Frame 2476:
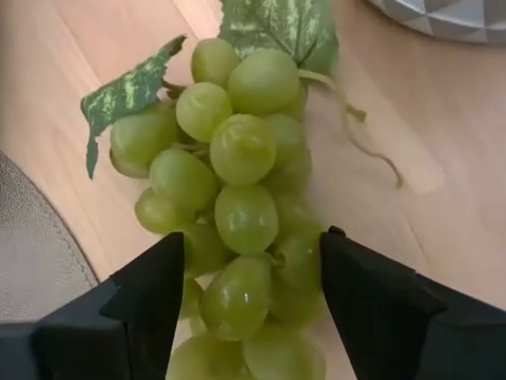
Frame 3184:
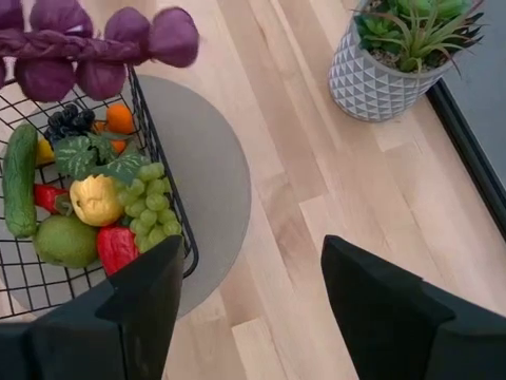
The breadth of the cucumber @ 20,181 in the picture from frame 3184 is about 3.5 centimeters.
